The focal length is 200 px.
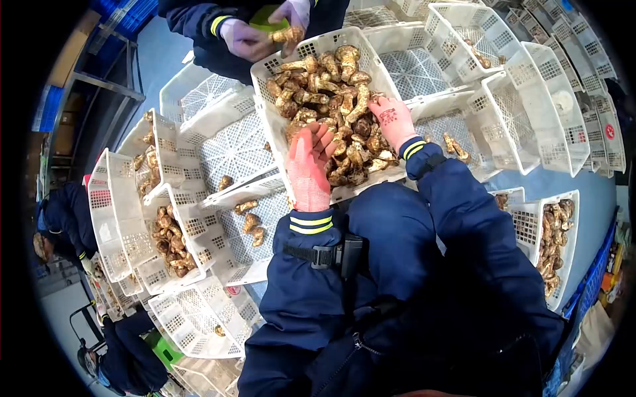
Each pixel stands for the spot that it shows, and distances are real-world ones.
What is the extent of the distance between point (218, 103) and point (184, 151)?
1.029ft

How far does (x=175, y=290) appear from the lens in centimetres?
53.3

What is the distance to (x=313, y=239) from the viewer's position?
28.7cm

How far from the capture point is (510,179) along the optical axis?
75.1cm

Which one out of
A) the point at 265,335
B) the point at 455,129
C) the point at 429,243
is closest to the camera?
the point at 265,335

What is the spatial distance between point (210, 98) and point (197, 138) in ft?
0.739

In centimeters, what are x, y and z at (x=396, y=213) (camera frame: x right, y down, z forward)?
(11.0, 2.6, 34.3)

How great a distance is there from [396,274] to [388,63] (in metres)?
0.854

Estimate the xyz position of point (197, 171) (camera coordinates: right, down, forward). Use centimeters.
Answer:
(-66.2, -13.2, 83.2)

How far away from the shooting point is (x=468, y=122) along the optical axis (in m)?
0.740

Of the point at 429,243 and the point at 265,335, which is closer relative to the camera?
the point at 265,335

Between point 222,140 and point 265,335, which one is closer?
point 265,335

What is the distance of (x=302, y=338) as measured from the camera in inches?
9.63

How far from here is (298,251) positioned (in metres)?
0.283

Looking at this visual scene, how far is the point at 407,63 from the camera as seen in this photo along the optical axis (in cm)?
73.5

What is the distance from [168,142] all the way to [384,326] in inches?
36.04

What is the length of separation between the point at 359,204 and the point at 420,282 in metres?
0.191

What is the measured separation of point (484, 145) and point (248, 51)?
0.982 metres

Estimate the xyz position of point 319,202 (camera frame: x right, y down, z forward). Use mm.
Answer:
(-21, 6, 306)

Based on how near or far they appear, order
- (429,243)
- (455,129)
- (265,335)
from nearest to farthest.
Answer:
1. (265,335)
2. (429,243)
3. (455,129)

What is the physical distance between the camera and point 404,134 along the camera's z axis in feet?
1.341

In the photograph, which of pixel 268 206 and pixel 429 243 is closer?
pixel 429 243

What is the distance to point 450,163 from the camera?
0.328 meters
